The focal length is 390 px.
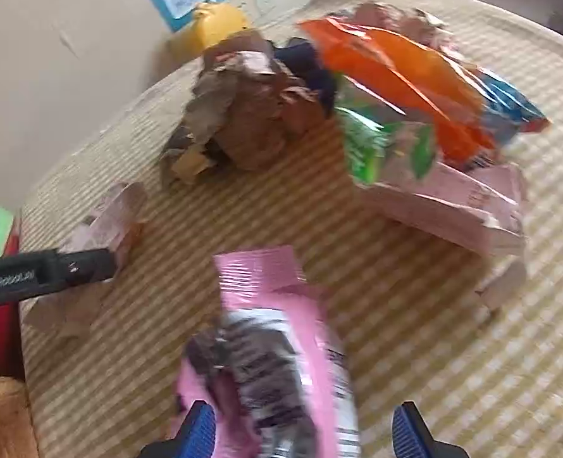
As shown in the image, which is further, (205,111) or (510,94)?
(205,111)

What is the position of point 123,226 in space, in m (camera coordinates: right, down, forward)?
(-0.102, -0.005, 0.239)

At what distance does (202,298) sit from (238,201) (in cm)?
6.9

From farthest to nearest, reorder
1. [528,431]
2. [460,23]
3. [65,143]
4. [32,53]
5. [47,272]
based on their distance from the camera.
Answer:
[65,143], [32,53], [460,23], [47,272], [528,431]

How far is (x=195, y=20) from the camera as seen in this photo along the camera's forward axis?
0.696m

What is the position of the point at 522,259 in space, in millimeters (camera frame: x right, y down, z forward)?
(104, 8, 146)

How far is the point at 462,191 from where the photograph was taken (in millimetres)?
153

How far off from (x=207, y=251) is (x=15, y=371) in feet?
0.802

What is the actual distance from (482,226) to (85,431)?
0.744 ft

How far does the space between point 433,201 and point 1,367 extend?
36.5 centimetres

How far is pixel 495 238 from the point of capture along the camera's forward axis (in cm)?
13.2

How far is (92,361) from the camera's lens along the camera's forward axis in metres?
0.211

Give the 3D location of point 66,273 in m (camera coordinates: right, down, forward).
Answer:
(-0.110, 0.018, 0.177)

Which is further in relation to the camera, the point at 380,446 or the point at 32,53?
the point at 32,53

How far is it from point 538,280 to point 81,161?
1.349 ft

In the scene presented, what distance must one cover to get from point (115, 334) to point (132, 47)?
2.133 feet

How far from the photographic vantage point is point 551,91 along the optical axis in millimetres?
226

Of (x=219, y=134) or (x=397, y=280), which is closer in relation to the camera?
(x=397, y=280)

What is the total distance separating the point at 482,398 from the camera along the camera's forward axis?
131 mm

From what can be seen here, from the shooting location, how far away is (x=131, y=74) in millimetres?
688

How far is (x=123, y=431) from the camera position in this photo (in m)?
0.175

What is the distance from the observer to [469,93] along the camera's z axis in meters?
0.170

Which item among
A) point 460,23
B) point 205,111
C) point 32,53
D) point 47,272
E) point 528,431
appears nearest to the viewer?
point 528,431
